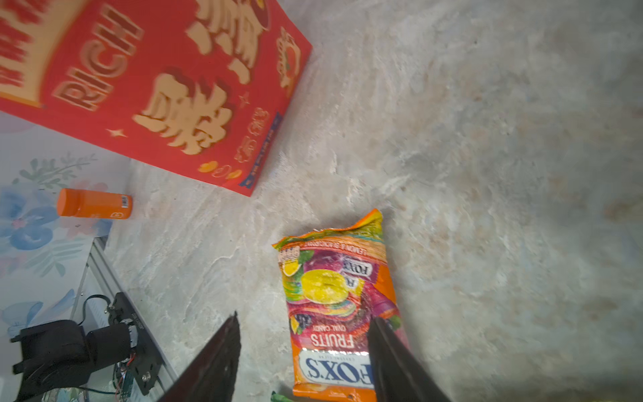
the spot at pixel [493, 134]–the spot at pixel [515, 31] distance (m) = 0.08
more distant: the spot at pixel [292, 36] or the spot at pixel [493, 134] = spot at pixel [292, 36]
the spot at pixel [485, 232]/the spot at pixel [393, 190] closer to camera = spot at pixel [485, 232]
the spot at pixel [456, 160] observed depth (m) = 0.20
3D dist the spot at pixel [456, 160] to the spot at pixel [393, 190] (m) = 0.06
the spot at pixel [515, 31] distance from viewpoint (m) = 0.19
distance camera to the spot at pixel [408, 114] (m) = 0.23
